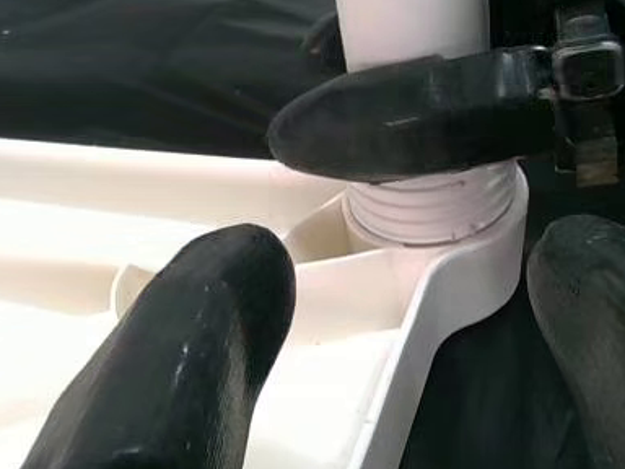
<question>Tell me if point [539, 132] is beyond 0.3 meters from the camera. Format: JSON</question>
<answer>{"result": false}</answer>
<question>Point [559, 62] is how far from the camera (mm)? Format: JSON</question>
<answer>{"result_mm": 126}</answer>
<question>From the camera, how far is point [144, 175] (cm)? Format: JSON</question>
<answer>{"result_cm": 21.6}</answer>
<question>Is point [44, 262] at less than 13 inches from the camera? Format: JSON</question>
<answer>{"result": true}</answer>
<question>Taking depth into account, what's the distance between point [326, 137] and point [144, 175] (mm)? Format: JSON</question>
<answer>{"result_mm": 90}</answer>
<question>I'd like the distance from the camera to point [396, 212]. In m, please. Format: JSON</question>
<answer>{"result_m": 0.165}</answer>
